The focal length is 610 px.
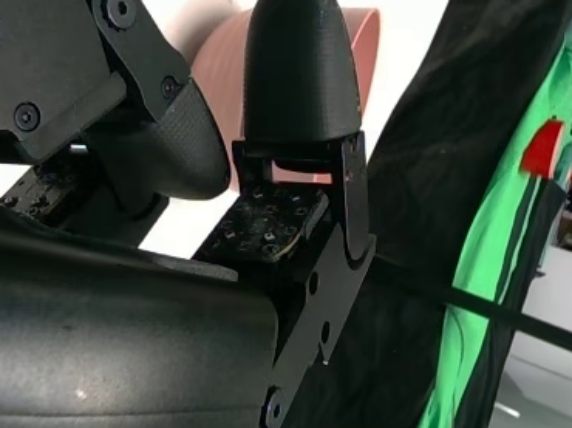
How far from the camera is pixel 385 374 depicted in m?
0.906

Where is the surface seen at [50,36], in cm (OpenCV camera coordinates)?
(-3.4, -2.6, 8.6)

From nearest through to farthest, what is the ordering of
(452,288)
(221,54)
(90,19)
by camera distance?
1. (90,19)
2. (221,54)
3. (452,288)

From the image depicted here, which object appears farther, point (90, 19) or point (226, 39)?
point (226, 39)

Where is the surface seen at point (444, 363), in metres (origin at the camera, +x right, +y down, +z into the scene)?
(0.230, 0.216, 0.903)

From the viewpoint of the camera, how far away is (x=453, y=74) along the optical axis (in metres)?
0.926

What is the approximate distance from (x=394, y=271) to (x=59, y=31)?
2.827 feet

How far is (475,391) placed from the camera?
3.856ft

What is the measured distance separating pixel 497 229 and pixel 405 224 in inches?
5.44

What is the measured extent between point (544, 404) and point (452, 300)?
3.581 ft

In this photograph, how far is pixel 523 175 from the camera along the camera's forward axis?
95.2 cm

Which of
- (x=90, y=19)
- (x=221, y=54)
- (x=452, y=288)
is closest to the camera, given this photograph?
(x=90, y=19)

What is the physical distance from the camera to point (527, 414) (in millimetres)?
1757

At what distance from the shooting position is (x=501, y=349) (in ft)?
4.325

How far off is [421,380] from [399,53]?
0.482 m

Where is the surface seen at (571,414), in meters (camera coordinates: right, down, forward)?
(0.793, 0.557, 1.733)

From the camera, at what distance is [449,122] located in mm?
926

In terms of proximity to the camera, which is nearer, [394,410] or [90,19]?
[90,19]

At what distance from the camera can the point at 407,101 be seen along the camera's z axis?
93.4 centimetres

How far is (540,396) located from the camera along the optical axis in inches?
69.60

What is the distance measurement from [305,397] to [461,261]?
306mm

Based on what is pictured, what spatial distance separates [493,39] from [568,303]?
1.174m

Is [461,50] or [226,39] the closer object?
[226,39]
